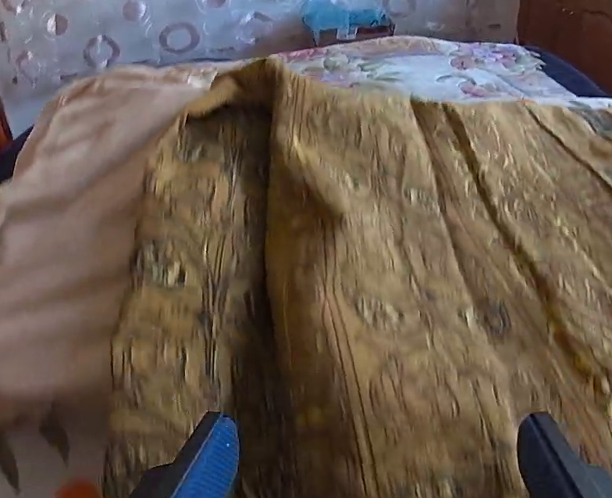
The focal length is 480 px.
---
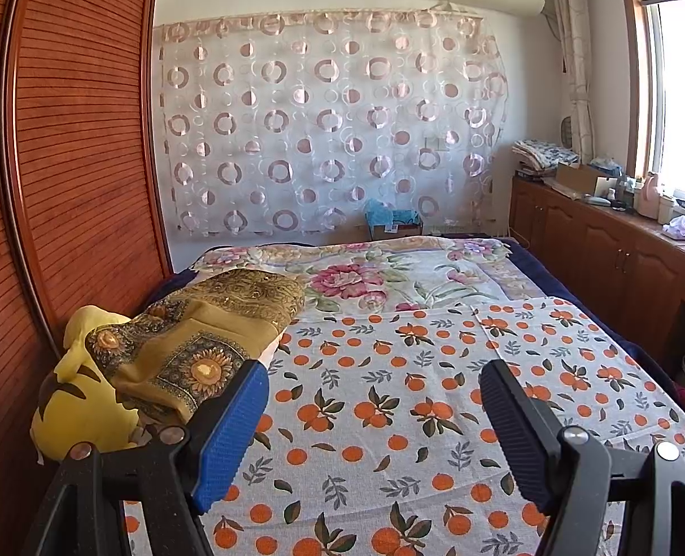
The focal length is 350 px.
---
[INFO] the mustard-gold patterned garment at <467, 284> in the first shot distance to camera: 194 mm
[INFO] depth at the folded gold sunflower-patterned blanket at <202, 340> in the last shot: 344 mm
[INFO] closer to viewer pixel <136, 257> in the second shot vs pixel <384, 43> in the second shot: Pixel <136, 257> in the second shot
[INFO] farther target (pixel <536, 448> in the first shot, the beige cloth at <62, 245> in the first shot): The beige cloth at <62, 245> in the first shot
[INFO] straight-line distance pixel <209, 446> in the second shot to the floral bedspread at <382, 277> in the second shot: 1189 mm
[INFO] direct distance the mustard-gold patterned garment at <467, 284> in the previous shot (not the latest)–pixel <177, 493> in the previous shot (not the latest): 150 mm
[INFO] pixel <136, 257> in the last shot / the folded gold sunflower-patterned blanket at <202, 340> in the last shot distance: 900 mm
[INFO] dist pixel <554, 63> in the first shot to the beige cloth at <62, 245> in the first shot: 1479 mm
